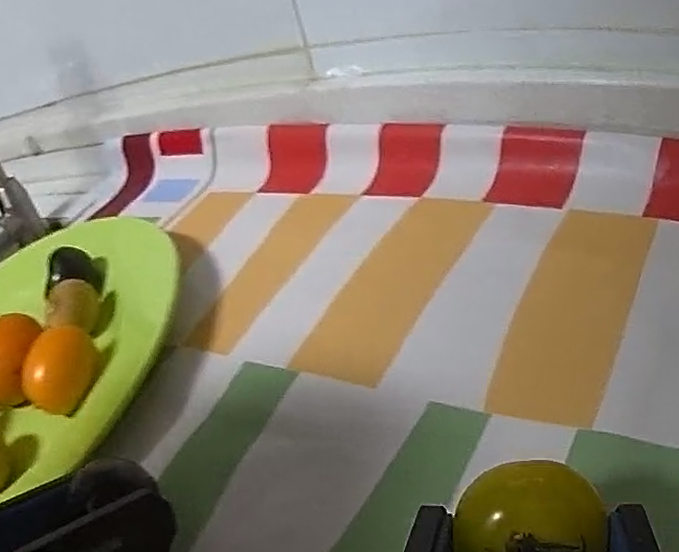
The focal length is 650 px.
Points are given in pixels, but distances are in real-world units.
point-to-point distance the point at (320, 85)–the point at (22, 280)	19.9 cm.
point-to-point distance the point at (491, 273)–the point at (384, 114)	11.9 cm.
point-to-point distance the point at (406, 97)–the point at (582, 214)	10.8 cm.
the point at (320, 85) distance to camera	33.6 cm.
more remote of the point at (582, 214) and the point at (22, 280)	The point at (22, 280).
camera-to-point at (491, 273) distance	23.6 cm.
